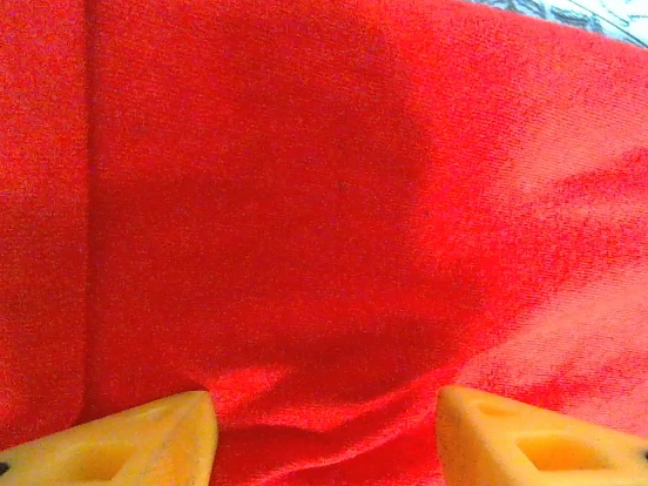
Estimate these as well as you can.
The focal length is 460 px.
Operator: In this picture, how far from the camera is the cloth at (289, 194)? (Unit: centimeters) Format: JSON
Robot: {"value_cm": 9.1}
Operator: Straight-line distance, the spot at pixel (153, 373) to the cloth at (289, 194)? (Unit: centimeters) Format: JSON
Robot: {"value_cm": 4.3}
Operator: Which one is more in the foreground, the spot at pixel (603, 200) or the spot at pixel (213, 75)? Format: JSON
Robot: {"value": "spot at pixel (213, 75)"}
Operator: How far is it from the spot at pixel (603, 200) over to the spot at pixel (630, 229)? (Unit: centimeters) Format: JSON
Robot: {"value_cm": 1.0}
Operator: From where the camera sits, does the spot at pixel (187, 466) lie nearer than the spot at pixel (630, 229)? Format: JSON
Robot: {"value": true}
